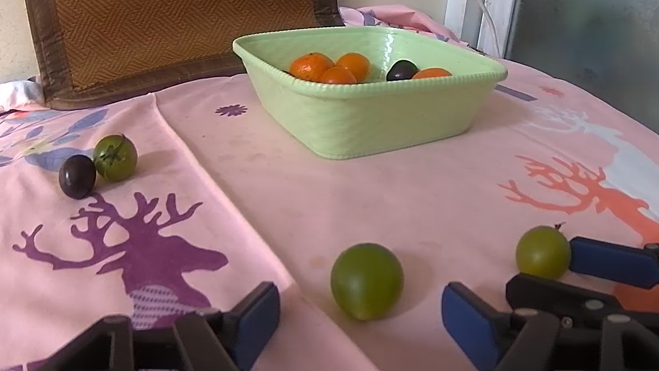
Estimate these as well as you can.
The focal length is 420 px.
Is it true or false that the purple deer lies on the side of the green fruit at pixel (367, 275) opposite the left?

False.

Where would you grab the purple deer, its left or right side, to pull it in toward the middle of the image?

Right.

